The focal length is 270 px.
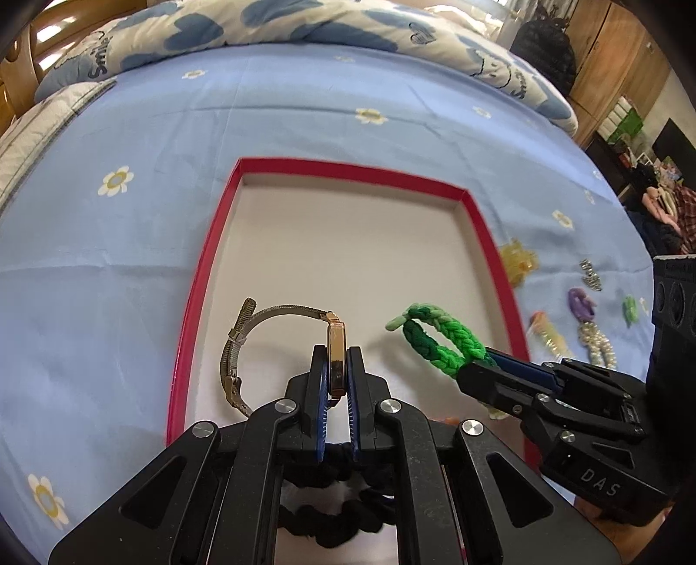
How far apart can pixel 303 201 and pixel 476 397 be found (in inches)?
7.37

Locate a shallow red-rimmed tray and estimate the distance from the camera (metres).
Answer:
(209,261), 0.153 metres

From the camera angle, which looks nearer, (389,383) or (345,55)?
(389,383)

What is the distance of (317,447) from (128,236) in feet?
0.698

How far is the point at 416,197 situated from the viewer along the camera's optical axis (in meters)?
0.233

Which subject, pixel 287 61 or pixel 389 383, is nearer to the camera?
pixel 389 383

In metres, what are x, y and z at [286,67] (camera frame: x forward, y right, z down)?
(0.368, -0.091, -0.403)

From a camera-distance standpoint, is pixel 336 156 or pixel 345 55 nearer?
pixel 336 156

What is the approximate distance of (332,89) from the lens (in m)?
0.335

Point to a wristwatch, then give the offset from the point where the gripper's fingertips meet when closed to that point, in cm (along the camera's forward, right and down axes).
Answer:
[336, 348], offset (-1.9, 0.0, -0.8)

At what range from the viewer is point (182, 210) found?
0.190m

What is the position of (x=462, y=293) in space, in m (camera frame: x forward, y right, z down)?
(0.195, 0.100, 0.006)

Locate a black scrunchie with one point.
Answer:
(343,513)

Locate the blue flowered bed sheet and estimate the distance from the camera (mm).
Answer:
(130, 131), 235 mm

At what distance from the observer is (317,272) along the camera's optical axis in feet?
0.598

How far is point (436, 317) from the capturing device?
14.3 centimetres

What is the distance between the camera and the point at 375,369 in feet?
0.511

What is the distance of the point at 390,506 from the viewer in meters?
0.099

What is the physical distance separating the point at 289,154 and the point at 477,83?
28.52 inches

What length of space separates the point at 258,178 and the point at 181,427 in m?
0.195

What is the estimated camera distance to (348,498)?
0.364ft
